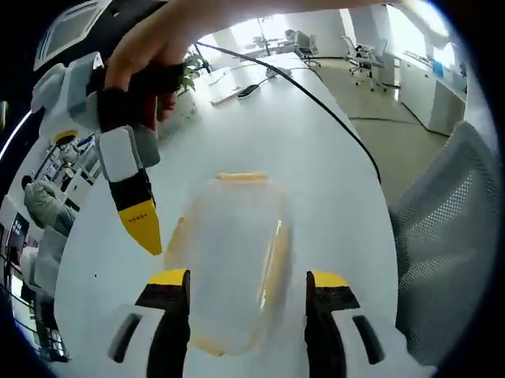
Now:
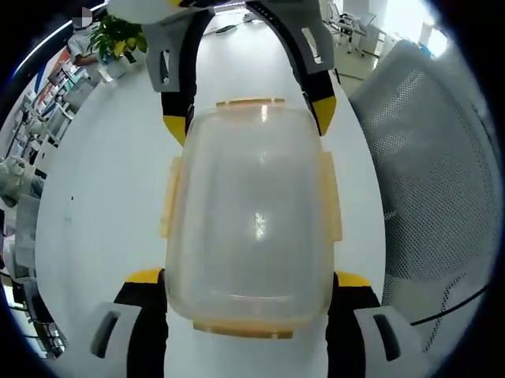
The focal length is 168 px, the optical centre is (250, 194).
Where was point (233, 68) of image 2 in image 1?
[255, 166]
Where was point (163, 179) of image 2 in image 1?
hidden
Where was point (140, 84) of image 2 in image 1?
[159, 163]
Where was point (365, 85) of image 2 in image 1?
[412, 195]
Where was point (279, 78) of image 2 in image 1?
[310, 186]
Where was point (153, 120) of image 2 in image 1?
[170, 231]
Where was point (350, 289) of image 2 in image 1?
on the gripper
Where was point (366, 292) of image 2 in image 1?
on the gripper
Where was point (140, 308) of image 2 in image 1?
on the gripper
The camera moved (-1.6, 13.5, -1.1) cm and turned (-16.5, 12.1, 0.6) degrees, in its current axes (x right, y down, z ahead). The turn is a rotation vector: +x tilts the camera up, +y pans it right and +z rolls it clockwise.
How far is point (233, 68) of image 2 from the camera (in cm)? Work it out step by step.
Same point in image 1: (255, 166)
Lens distortion: too large to triangulate
Estimated depth ≈ 28.2 cm
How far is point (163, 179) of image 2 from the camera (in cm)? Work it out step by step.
Same point in image 1: hidden, so can't triangulate
Estimated depth ≈ 20.5 cm
